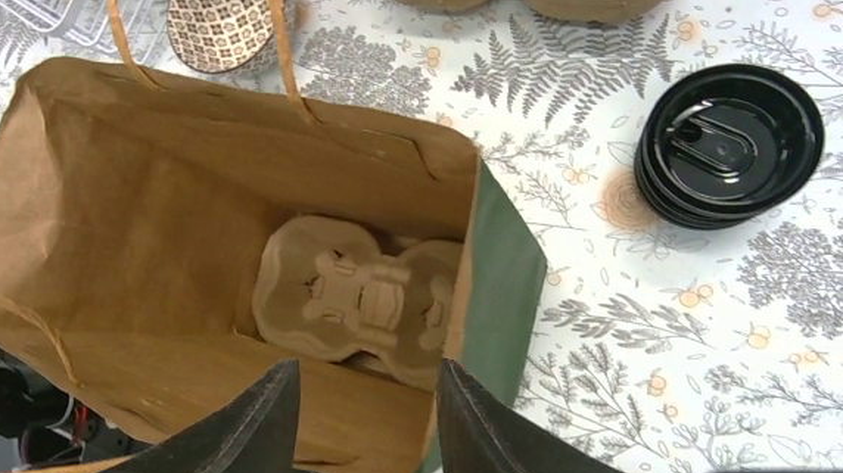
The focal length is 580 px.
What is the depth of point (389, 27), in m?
0.482
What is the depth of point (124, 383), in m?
0.274
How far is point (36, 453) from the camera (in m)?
0.567
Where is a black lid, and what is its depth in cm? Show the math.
Location: (730, 146)
Endpoints: (689, 75), (763, 211)
Apparent size = sqrt((763 - 689)^2 + (211 - 75)^2) = 155 px
Physical size: about 8.9 cm
Distance from the camera = focal length * physical size / apparent size = 580 * 8.9 / 155 = 33.3 cm
